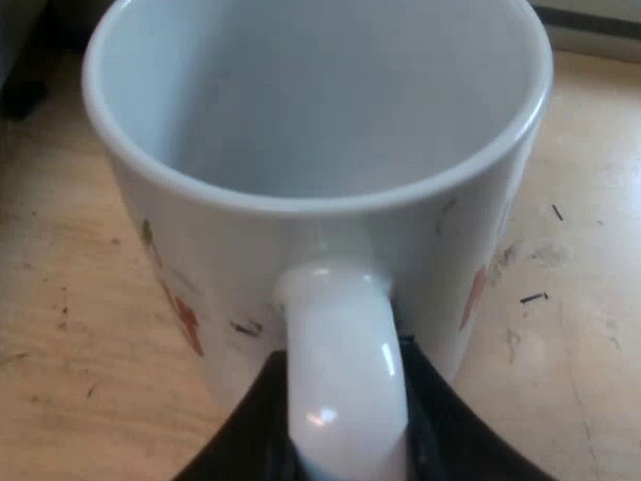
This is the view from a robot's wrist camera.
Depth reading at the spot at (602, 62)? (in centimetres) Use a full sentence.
The spot at (602, 62) lies at roughly 27.1cm from the camera.
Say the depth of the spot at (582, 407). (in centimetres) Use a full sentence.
The distance between the camera and the spot at (582, 407) comes out to 19.7cm.
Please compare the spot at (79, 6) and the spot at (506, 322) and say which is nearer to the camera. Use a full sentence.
Between the spot at (506, 322) and the spot at (79, 6), the nearer to the camera turns out to be the spot at (506, 322).
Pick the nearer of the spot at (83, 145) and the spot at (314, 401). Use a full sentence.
In the depth comparison of the spot at (83, 145) and the spot at (314, 401), the closer one is the spot at (314, 401).
